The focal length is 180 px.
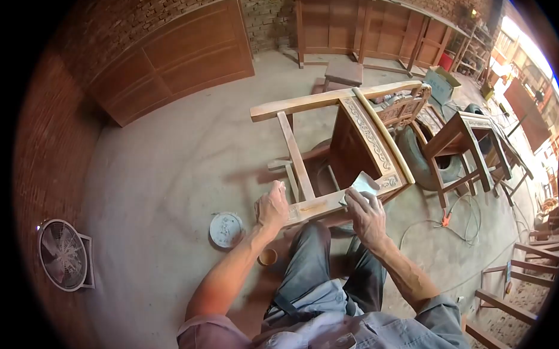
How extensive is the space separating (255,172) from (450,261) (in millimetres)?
1498

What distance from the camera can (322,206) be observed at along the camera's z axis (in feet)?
1.472

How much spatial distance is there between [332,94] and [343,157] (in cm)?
36.0

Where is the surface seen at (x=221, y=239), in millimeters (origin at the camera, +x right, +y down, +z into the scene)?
(-312, 343, 901)

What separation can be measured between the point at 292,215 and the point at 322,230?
0.587 feet

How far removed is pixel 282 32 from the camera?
161.8cm

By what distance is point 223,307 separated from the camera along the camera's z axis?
0.265m

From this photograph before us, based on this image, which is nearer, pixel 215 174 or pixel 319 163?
pixel 319 163

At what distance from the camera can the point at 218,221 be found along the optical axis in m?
0.930

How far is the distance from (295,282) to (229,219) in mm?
540

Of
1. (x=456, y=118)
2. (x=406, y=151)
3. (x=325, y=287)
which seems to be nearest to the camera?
(x=325, y=287)

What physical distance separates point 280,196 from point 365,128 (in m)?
0.356

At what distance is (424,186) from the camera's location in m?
0.888

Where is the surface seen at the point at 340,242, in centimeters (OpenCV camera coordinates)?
(32.4, 36.6, 90.2)

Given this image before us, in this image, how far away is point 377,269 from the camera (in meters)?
0.453

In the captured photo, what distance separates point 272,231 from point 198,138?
1.298 meters

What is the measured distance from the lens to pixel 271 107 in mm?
602

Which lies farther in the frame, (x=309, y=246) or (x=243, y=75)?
(x=243, y=75)

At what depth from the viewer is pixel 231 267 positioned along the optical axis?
30.8 centimetres

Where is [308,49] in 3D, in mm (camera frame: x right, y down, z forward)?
(320, -1500, 1804)

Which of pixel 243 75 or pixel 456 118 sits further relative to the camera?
pixel 243 75

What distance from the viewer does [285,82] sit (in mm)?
1564

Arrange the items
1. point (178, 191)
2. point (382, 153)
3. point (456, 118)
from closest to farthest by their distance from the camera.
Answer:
point (382, 153)
point (456, 118)
point (178, 191)
